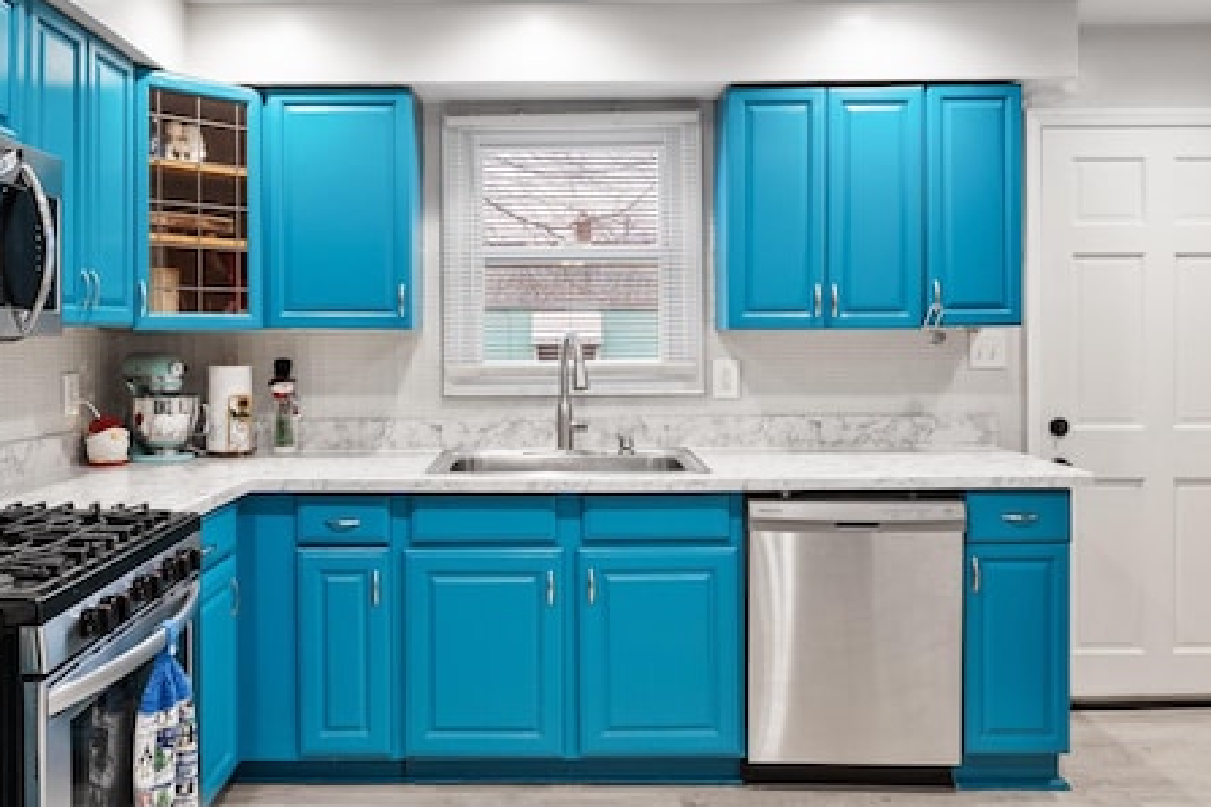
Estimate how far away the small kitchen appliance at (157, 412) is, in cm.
333.2
